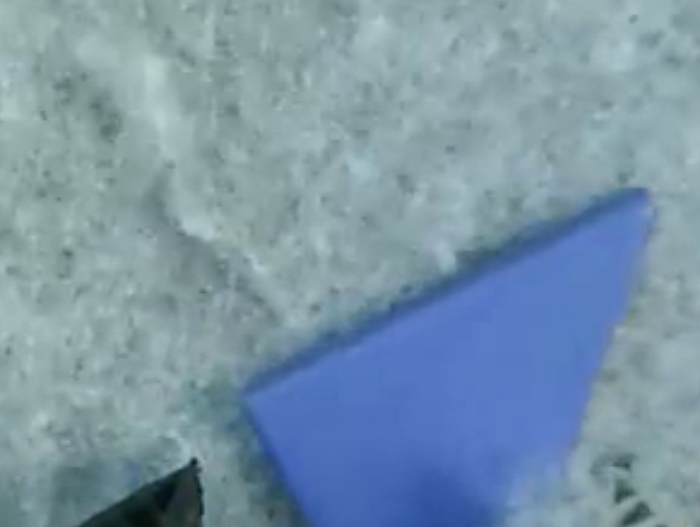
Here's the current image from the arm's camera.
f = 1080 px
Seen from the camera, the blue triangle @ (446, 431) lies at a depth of one hundred seventeen millimetres.
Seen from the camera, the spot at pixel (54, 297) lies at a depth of one hundred twenty-two millimetres.
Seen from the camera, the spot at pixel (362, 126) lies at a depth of one hundred fifteen millimetres.
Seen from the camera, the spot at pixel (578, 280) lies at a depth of one hundred fourteen millimetres.
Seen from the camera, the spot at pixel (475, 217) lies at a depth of one hundred sixteen millimetres.
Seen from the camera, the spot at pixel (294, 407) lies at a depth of one hundred eighteen millimetres.
